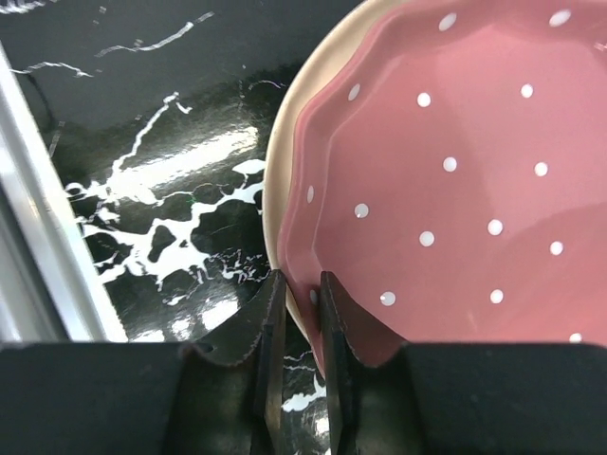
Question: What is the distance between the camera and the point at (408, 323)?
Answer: ~16.2 centimeters.

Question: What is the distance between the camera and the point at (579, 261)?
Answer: ~16.5 centimeters.

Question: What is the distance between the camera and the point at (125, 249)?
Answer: ~17.0 centimeters.

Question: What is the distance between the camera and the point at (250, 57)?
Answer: ~16.8 centimeters.

